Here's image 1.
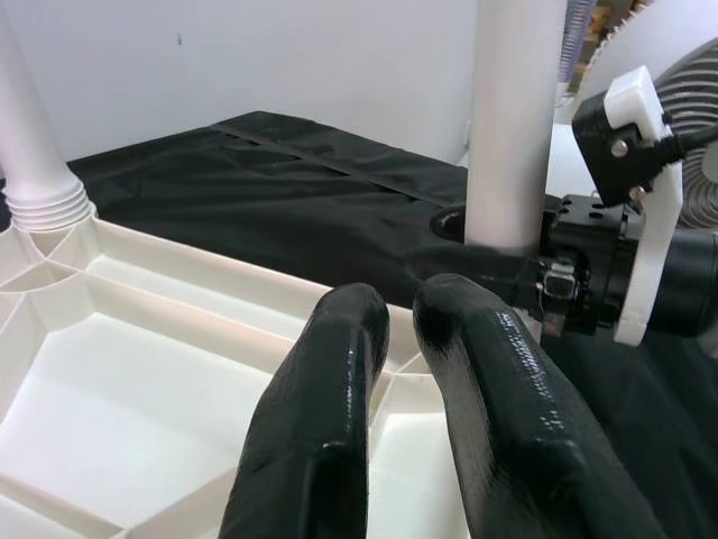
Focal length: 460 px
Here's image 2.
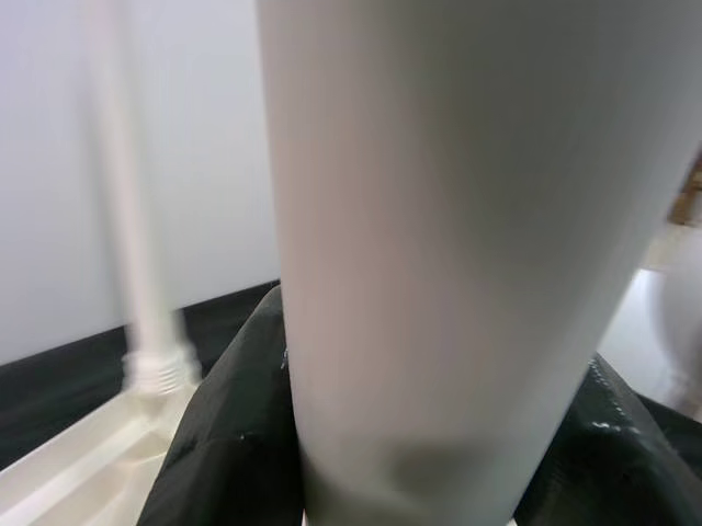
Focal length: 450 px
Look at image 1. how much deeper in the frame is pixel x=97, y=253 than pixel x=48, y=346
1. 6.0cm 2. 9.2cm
1. 6.0cm
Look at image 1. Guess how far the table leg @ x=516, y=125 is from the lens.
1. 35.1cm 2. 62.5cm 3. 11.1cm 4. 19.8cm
4. 19.8cm
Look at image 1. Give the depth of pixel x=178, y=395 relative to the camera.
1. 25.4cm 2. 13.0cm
1. 25.4cm
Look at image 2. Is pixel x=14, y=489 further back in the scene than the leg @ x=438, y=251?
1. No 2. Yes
2. Yes
